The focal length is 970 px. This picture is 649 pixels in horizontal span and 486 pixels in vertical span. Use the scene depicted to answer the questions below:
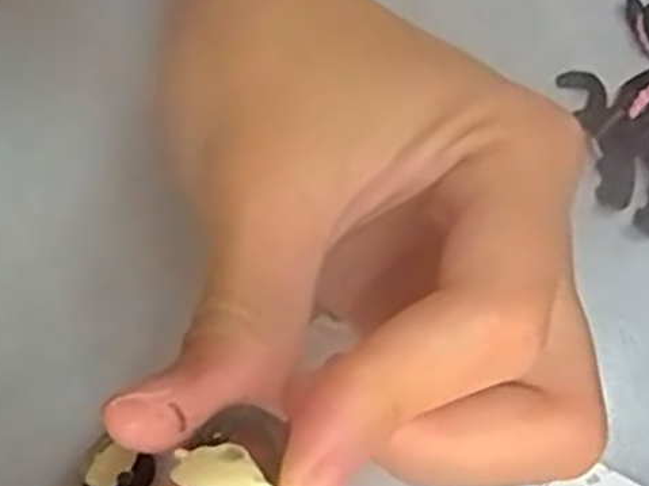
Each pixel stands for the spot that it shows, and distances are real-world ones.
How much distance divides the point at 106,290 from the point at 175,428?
0.12 metres

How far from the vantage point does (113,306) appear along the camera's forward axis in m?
0.24

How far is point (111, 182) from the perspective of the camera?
0.813 feet

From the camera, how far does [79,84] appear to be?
0.832 ft

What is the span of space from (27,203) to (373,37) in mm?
111

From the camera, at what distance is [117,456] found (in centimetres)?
21.7

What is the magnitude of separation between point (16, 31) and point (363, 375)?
165 mm

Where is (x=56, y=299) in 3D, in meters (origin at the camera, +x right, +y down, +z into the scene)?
(-0.067, 0.015, 0.242)

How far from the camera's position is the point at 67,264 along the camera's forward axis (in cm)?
24.4

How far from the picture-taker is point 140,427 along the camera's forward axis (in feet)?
0.42

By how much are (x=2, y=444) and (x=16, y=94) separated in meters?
0.09

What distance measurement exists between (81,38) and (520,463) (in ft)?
0.53

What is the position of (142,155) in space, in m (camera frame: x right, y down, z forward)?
(-0.045, -0.021, 0.247)

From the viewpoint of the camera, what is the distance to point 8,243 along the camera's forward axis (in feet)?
0.81

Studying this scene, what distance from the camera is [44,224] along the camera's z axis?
0.25 m

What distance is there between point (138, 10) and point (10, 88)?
0.128 ft

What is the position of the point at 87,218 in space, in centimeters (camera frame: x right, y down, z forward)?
(-5.9, -0.5, 24.7)

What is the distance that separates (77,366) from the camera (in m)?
0.23
